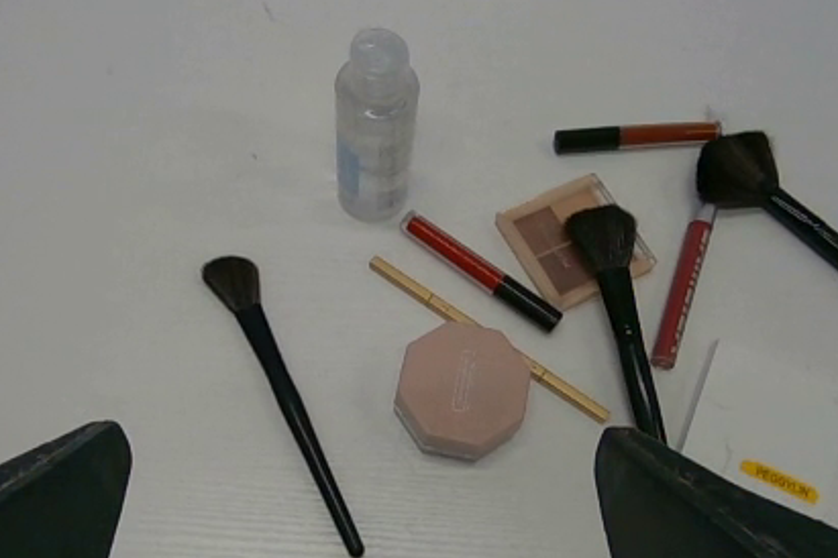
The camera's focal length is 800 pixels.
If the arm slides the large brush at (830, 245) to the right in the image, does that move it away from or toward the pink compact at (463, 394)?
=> Away from.
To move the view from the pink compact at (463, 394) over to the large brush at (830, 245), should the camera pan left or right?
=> Right.
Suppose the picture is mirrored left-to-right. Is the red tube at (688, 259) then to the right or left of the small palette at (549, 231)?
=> Left.
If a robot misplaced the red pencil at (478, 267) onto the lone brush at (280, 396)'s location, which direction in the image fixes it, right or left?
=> Right.
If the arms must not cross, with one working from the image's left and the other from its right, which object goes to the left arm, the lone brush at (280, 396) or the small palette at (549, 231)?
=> The lone brush.
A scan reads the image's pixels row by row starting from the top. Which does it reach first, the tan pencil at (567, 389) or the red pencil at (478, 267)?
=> The red pencil.
